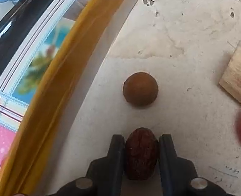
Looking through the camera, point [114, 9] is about 0.146 m away.
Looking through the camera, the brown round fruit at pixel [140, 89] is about 0.127 m away.
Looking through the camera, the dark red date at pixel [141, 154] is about 0.113 m away.
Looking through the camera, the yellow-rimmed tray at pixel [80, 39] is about 0.116 m away.
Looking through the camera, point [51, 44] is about 0.166 m away.
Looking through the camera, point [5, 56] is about 0.162 m away.
